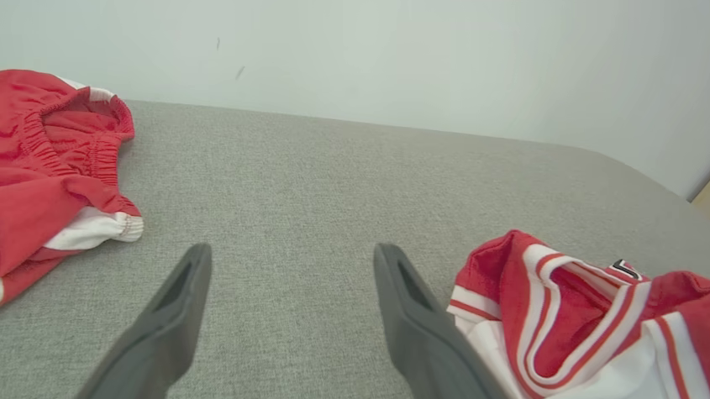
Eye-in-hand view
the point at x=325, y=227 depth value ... 28.9 cm
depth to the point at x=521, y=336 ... 20.6 cm
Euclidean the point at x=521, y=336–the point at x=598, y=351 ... 3.4 cm
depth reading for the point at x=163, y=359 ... 6.9 cm
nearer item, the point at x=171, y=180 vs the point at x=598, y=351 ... The point at x=598, y=351
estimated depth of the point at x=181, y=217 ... 25.2 cm
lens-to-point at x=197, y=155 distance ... 31.9 cm
